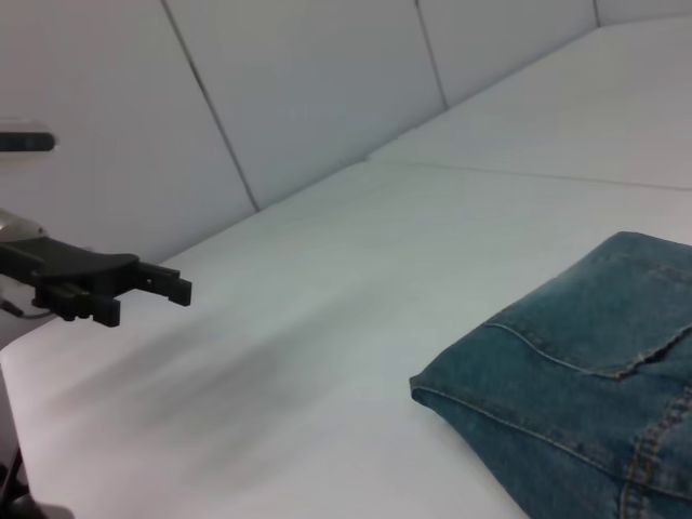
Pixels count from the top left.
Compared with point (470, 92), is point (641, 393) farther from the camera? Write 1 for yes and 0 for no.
0
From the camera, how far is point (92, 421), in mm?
Point (92, 421) lies at roughly 598 mm from the camera.
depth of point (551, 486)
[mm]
Measured from the camera, point (551, 486) is 345 mm away.
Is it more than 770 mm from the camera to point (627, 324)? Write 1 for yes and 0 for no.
0
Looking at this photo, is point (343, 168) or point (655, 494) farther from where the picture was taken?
Comparing how far point (343, 168) and point (655, 494) are from the camera, the farther is point (343, 168).
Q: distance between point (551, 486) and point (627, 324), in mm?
Going straight from point (551, 486) to point (627, 324) covers 136 mm.
